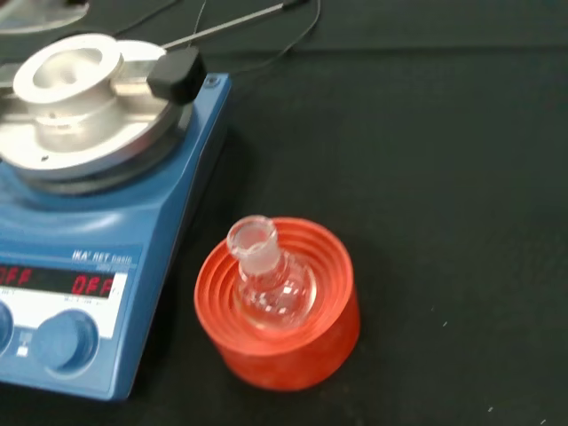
(1) Is the surface at <433, 382> farther from the camera than the surface at <219, 200>, or is it the other way around?
Solution: The surface at <219, 200>.
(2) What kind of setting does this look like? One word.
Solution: Laboratory
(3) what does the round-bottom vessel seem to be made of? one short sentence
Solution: It looks like clear glass.
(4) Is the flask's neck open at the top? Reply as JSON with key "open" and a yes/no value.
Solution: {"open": "yes"}
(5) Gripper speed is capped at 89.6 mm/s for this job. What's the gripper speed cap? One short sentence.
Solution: The gripper speed cap is 89.6 mm/s.
